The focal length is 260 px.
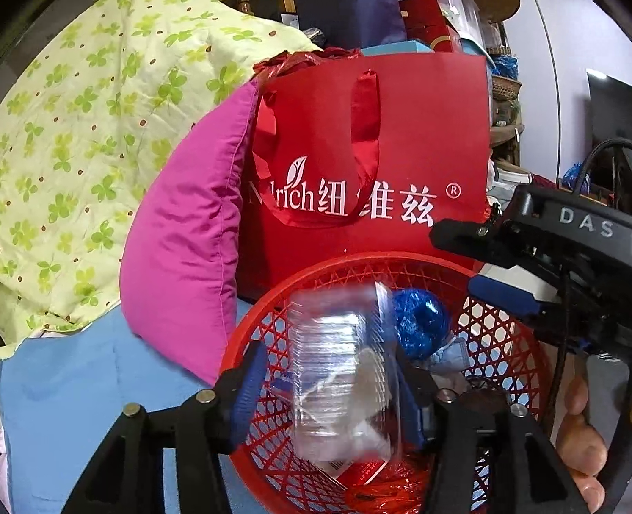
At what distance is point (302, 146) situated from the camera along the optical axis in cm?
27.6

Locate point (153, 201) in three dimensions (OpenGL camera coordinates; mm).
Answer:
(-234, 85, -316)

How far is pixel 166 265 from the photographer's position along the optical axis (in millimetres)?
267

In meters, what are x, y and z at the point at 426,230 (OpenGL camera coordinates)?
(0.106, 0.027, -0.232)

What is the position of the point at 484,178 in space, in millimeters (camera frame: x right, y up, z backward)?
(147, 73, -187)

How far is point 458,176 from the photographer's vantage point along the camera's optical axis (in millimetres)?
200

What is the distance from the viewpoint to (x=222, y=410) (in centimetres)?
7.0

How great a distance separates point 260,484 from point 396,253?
222 mm

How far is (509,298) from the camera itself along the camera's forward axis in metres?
0.14

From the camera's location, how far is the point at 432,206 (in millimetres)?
222

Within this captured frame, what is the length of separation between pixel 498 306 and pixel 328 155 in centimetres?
21.0

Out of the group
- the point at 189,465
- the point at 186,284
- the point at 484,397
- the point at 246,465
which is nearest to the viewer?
the point at 189,465

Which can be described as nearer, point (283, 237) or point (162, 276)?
point (162, 276)

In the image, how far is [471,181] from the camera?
0.639 ft

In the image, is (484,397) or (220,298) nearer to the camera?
(484,397)

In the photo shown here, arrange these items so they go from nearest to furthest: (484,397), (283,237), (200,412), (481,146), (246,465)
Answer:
(200,412)
(246,465)
(484,397)
(481,146)
(283,237)

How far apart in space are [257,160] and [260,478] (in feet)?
1.01

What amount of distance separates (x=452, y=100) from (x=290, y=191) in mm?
208

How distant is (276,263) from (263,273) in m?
0.04

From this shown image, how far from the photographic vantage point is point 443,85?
0.17m

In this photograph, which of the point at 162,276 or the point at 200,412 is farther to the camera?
the point at 162,276

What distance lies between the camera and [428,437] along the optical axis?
0.06 metres

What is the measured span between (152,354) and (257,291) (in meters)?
0.22
